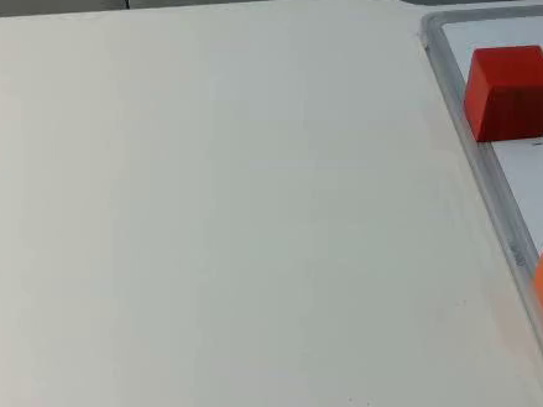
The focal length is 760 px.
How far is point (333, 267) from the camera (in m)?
0.507
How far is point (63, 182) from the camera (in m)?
0.577
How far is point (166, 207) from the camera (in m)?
0.554
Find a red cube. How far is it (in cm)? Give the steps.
Position in the image: (513, 84)
Edges: (508, 48), (514, 138)
Span in the image = sqrt((514 - 508)**2 + (138 - 48)**2) = 90 px
Real span ~ 6.5 cm
Distance from the camera = focal length * real span / span in the image = 760 * 6.5 / 90 = 54.9 cm
